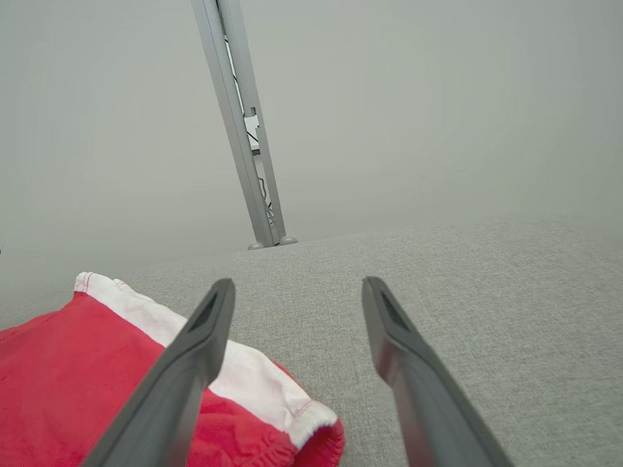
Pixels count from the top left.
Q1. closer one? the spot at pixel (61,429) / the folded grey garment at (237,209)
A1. not found

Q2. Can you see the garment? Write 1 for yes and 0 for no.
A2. 1

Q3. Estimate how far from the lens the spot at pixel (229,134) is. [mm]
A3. 603

